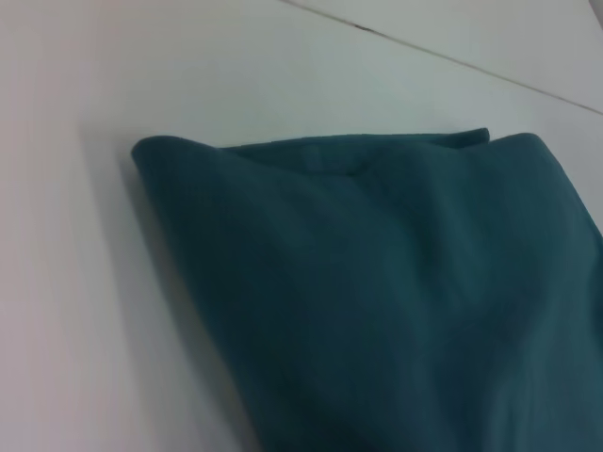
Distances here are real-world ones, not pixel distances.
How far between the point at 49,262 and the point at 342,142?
0.147m

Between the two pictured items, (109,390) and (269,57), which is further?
(269,57)

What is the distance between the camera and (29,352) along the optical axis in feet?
0.534

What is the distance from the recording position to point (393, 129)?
321 millimetres

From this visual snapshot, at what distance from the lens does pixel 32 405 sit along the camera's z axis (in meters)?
0.158

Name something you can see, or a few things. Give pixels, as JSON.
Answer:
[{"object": "folded shirt", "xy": [377, 301]}]

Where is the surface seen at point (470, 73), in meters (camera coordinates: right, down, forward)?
(0.124, -0.110, 0.409)

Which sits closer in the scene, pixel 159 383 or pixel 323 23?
pixel 159 383

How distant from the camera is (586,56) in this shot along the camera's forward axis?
59.1 centimetres

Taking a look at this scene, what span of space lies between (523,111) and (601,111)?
0.162m

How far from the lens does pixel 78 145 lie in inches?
7.83

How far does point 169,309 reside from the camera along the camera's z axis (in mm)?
194

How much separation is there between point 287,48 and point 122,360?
0.183 meters

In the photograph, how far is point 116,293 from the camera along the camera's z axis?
18.5 centimetres

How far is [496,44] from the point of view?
0.459m

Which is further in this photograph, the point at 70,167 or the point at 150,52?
the point at 150,52

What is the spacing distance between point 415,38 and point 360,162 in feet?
0.511

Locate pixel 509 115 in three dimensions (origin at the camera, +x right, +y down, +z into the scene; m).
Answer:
(0.155, -0.083, 0.420)
